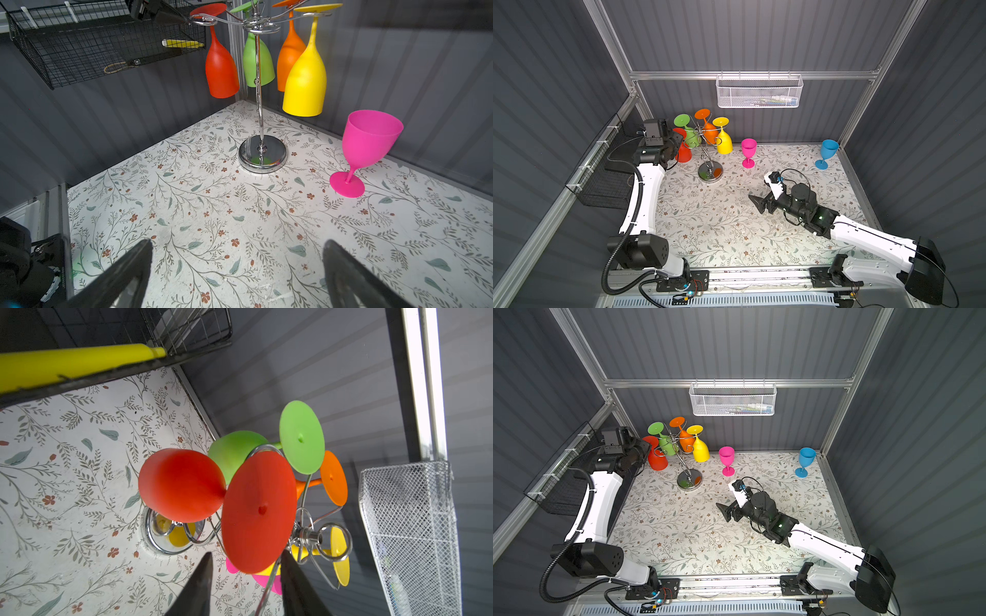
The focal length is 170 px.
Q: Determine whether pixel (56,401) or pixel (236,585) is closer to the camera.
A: Pixel (56,401), by the look of it.
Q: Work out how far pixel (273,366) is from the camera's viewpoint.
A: Around 14.6in.
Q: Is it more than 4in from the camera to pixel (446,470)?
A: yes
